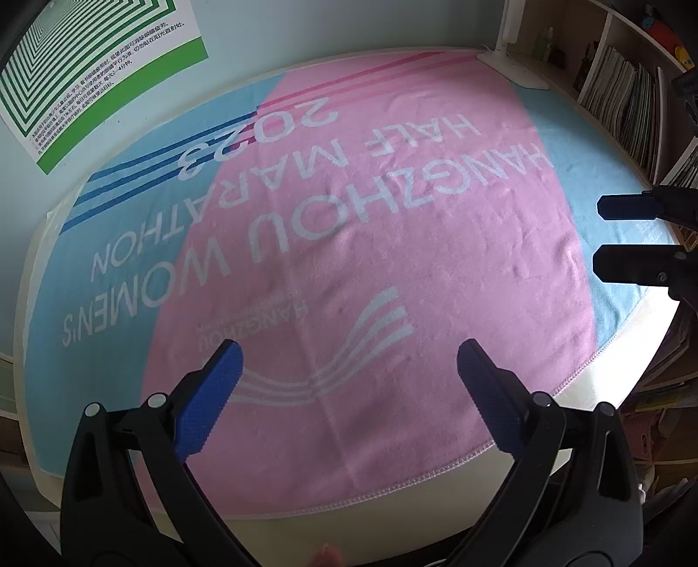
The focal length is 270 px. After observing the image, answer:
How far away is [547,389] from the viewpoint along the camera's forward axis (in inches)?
5.98

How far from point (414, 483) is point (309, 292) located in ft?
0.527

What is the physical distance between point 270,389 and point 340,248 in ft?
0.389

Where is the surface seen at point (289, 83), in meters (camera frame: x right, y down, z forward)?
(-0.095, -0.301, 0.339)

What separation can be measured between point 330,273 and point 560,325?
0.648 feet

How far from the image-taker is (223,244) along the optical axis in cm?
22.1

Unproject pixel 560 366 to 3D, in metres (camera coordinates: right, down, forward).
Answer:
(0.169, 0.075, 0.157)

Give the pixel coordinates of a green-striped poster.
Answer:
(96, 66)

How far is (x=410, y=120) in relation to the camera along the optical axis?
27.5cm

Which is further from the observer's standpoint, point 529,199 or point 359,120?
point 359,120

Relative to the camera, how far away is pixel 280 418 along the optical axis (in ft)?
0.529

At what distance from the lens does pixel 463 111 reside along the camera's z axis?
28.4 centimetres

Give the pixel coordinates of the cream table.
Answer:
(580, 384)

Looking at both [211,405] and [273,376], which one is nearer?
[211,405]

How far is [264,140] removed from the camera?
0.277m

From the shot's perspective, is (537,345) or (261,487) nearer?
(261,487)

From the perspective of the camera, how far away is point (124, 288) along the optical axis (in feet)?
0.691

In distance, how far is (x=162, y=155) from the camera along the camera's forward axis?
29.6cm

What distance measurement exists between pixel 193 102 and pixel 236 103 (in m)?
0.126
